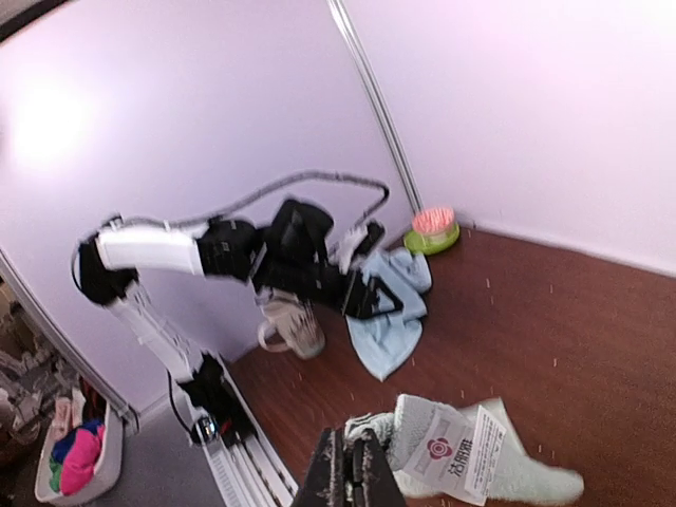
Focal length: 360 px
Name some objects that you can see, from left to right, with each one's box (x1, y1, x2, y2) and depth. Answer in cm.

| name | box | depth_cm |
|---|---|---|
| white plastic basket | [35, 405, 124, 506] | 55.0 |
| pink cloth | [60, 425, 105, 495] | 49.2 |

